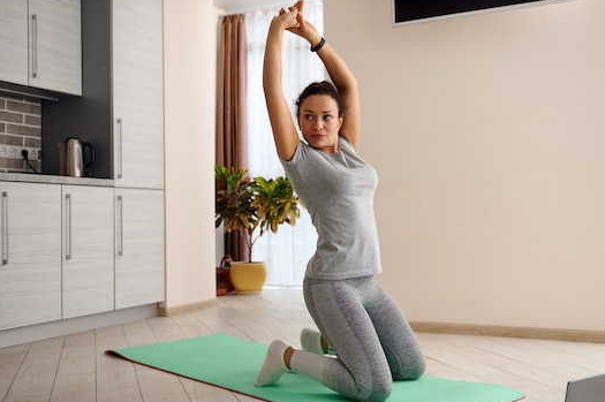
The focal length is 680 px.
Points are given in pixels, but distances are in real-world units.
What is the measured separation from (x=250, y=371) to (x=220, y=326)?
1.24 m

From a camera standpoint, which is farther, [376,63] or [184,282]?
[184,282]

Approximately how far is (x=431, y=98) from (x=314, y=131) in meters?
1.46

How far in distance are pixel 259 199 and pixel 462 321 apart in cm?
256

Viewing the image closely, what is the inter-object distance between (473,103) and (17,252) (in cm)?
239

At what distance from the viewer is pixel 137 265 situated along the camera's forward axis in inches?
161

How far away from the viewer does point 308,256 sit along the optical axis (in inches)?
246

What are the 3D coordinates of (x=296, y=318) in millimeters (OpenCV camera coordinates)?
(-36, 739, 4310)

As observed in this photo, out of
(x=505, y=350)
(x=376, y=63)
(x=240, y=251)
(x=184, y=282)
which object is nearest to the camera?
(x=505, y=350)

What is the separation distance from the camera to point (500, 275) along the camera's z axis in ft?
11.4

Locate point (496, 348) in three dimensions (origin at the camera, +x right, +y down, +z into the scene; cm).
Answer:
(90, 68, 315)

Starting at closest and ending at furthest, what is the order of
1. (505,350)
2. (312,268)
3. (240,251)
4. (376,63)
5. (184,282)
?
(312,268) → (505,350) → (376,63) → (184,282) → (240,251)

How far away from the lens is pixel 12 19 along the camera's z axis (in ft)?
11.8

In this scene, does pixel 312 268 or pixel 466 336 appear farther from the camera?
pixel 466 336

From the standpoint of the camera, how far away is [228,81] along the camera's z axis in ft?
21.2

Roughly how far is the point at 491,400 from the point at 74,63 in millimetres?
3055

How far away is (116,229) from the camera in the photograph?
3950 mm

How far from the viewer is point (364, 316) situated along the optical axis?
225cm

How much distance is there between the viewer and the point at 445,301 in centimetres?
360

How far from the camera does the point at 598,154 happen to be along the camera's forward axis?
10.8 feet

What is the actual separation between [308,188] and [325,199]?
0.23 feet

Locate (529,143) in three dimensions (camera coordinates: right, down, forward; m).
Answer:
(1.15, -0.29, 3.42)
